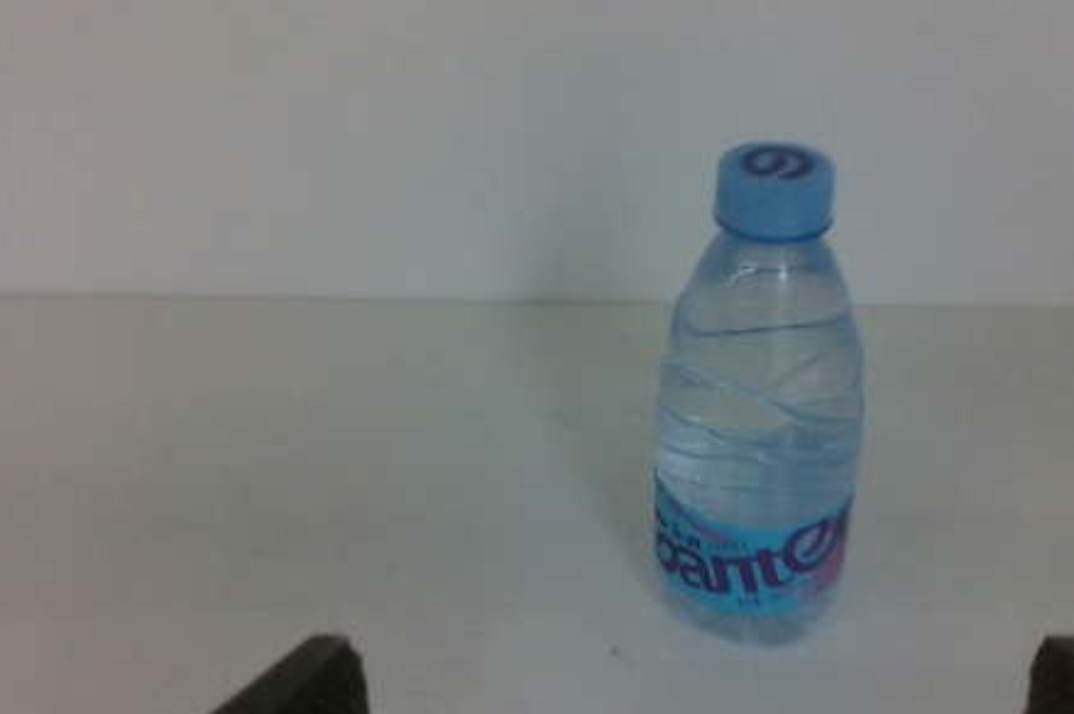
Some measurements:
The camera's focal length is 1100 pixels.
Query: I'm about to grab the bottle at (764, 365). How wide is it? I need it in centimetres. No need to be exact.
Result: 6
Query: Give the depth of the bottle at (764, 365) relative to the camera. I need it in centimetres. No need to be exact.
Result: 31
